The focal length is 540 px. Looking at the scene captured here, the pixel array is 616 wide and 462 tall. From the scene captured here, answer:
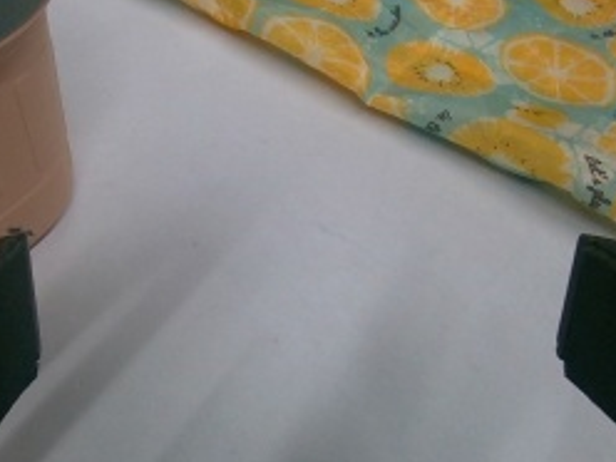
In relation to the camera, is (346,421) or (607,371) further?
(346,421)

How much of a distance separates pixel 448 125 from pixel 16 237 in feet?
0.549

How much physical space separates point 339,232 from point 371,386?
2.04 inches

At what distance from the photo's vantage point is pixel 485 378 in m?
0.162

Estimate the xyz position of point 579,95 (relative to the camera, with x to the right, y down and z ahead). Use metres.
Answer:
(0.114, -0.058, 0.240)

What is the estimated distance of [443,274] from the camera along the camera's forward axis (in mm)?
180

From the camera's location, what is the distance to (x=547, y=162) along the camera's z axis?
200 millimetres

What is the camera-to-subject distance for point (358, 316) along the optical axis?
16.7cm

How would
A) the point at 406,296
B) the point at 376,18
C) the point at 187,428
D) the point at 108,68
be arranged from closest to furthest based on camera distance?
the point at 187,428
the point at 406,296
the point at 108,68
the point at 376,18

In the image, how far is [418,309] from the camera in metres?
0.171

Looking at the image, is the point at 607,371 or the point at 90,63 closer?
the point at 607,371

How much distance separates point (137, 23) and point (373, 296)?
0.519 ft

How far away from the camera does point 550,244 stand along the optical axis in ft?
0.636

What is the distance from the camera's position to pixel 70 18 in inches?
8.87

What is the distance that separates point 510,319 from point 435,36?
138mm

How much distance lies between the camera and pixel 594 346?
8.3 cm

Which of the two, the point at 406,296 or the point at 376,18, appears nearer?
the point at 406,296

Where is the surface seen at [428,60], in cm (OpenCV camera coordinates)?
(5.1, -7.3, 23.7)

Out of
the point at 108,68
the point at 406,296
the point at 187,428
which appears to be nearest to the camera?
the point at 187,428

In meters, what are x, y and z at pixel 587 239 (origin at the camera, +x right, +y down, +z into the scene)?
(0.041, 0.001, 0.084)

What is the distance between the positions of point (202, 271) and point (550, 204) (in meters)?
0.127

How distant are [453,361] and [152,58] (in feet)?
0.534

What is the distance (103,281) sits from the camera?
0.520ft
